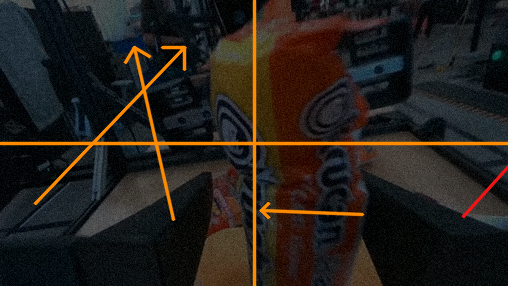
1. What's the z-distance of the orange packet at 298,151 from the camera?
~7.1 cm.
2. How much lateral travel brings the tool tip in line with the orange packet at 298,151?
Right: 0.2 cm.
